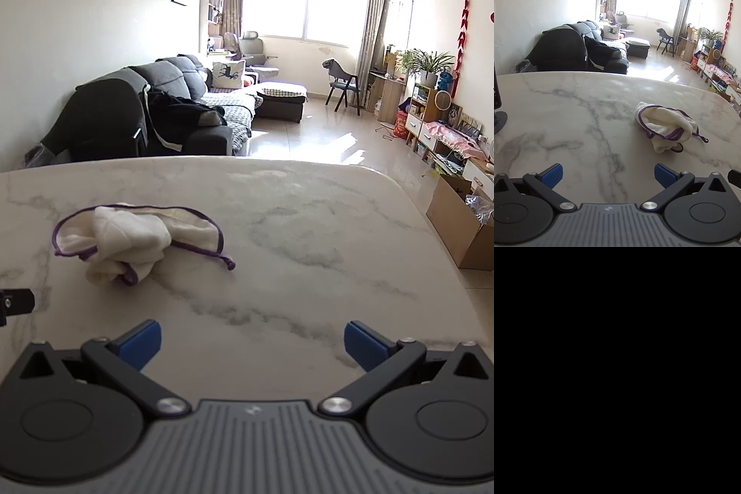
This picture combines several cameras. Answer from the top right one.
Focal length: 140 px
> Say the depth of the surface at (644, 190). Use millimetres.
I'd estimate 183mm.
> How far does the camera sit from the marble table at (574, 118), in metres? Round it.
Roughly 0.27m.
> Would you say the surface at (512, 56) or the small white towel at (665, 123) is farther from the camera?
The surface at (512, 56) is further away.
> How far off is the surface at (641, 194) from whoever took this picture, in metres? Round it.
The surface at (641, 194) sits about 0.18m away.
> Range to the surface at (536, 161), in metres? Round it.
The surface at (536, 161) sits about 0.19m away.
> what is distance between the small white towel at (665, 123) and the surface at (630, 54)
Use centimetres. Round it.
It comes to 321cm.
